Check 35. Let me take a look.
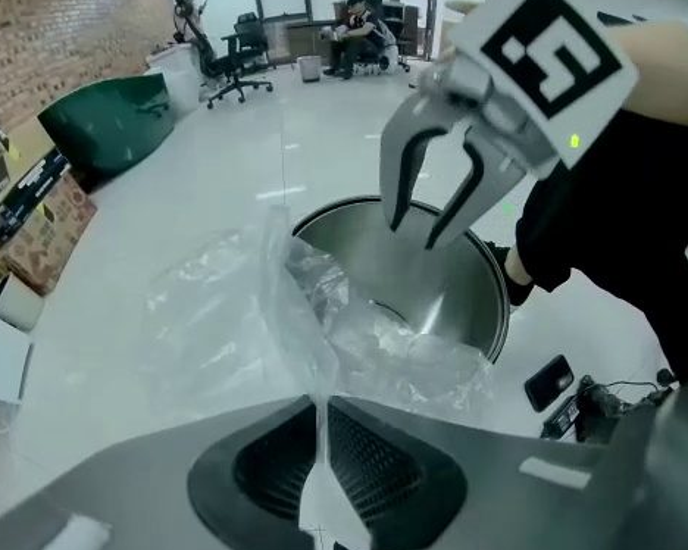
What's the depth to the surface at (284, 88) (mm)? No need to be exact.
about 1845 mm

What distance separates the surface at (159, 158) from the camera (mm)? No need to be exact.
about 1100 mm

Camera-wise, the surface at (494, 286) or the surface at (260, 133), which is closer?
the surface at (494, 286)

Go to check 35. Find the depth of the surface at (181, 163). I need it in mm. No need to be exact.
about 1001 mm

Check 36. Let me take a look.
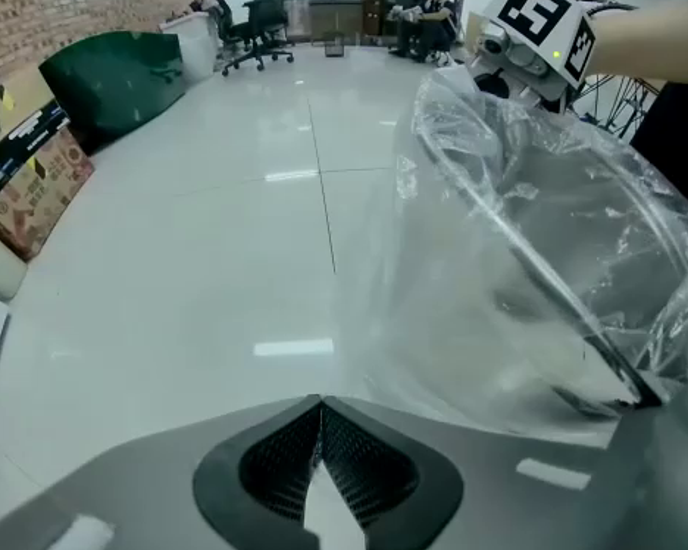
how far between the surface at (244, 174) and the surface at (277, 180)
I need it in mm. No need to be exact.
about 111 mm

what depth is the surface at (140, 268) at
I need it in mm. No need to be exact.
about 391 mm

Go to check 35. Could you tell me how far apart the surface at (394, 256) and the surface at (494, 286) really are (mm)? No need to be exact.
about 130 mm

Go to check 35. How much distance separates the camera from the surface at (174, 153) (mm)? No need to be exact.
about 1106 mm

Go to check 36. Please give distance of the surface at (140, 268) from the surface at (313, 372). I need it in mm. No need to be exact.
about 461 mm

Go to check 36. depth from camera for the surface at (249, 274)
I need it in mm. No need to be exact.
about 394 mm

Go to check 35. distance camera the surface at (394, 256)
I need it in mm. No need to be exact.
about 303 mm

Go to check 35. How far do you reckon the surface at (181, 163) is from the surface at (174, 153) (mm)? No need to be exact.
about 257 mm

